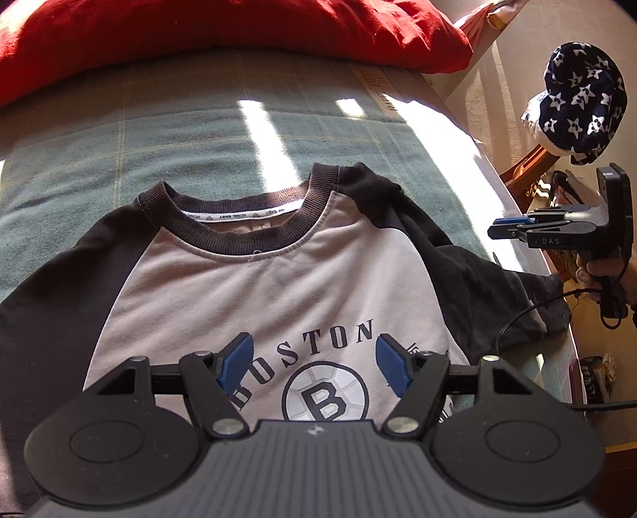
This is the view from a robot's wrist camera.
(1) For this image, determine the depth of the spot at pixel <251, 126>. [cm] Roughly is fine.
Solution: 30 cm, roughly.
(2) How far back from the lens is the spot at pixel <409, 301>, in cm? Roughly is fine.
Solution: 26 cm.
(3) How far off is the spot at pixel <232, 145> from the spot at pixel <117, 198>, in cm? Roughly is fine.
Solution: 13 cm
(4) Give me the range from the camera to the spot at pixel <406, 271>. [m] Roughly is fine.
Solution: The spot at pixel <406, 271> sits about 0.27 m away.
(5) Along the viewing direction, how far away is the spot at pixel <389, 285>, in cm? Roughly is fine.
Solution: That's 26 cm.
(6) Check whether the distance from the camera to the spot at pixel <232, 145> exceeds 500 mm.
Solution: nope
